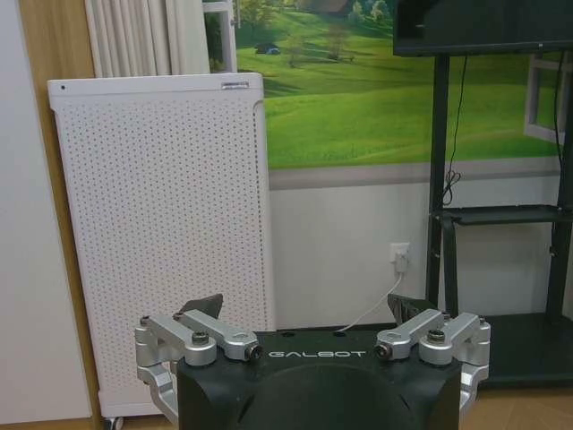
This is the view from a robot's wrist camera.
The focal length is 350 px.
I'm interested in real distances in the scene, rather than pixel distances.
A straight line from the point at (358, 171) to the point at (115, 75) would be 0.97 meters long.
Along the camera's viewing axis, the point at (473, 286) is 1.58 meters out.
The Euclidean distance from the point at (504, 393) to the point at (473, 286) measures 0.48 meters.
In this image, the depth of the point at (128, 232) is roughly 0.98 meters.
